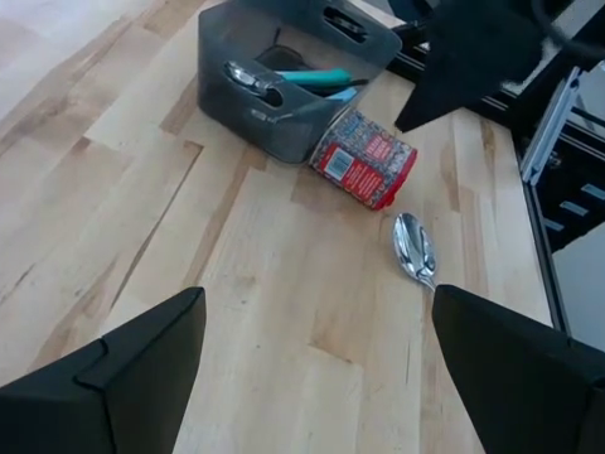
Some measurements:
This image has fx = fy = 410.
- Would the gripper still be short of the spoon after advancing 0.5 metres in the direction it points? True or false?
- False.
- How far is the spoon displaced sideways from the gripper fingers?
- Right 0.104 metres.
